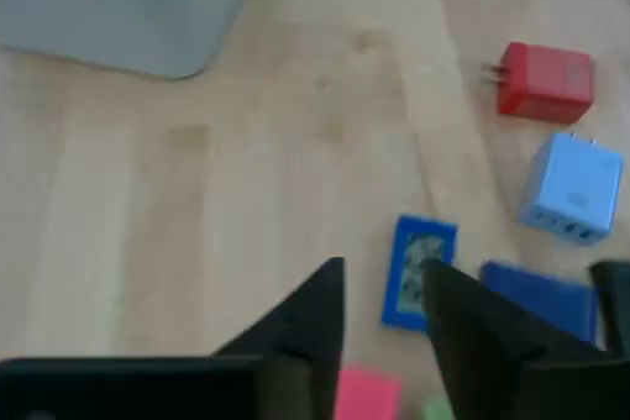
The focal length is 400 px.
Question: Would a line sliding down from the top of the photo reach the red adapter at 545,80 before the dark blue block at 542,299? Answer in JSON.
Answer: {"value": "yes"}

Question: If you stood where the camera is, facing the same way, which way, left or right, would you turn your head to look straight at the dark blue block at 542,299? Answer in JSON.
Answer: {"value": "right"}

